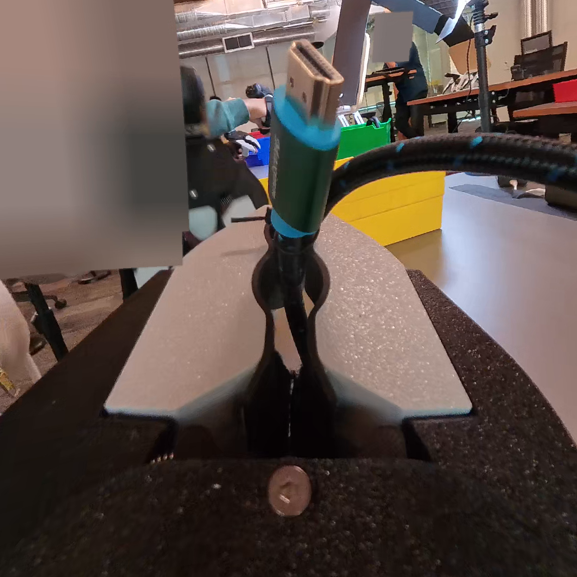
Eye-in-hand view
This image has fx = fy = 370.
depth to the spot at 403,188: 47.2 centimetres.
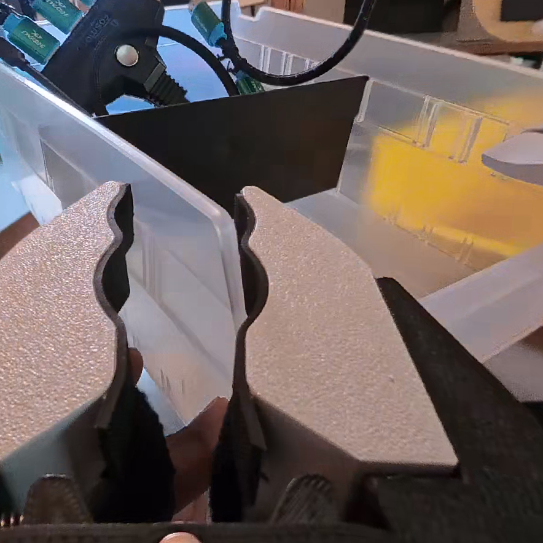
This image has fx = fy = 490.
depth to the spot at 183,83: 37.8 centimetres.
